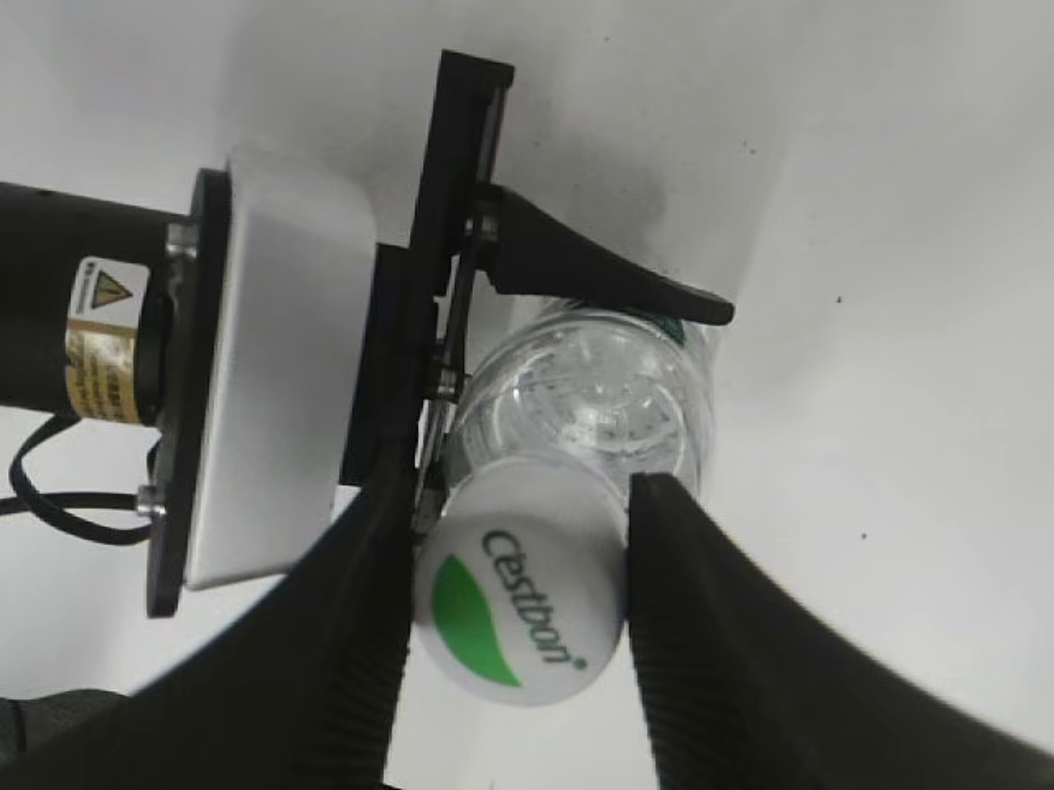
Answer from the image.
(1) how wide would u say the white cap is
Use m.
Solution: I'd put it at 0.03 m.
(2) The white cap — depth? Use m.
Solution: Depth: 0.11 m.
